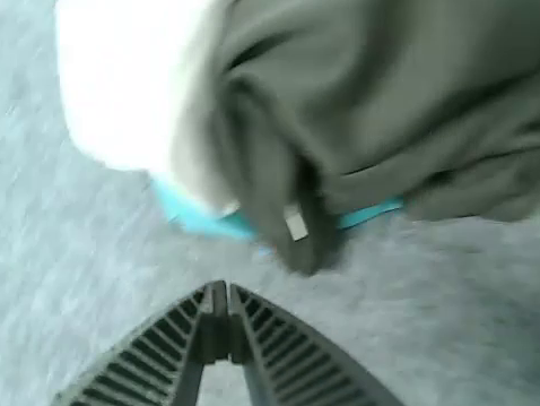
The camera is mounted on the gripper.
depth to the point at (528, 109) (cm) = 22.8
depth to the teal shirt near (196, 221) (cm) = 28.2
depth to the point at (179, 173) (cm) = 21.6
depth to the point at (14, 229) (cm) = 33.2
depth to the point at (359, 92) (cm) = 18.7
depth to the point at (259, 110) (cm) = 19.7
